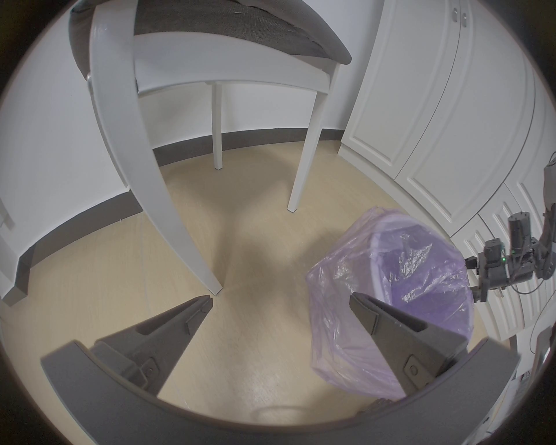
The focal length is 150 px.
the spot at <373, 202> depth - 62 cm
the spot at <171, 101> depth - 40 cm
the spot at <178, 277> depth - 31 cm
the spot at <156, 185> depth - 9 cm
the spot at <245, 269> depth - 35 cm
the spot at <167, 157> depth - 56 cm
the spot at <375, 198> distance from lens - 64 cm
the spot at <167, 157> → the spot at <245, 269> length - 63 cm
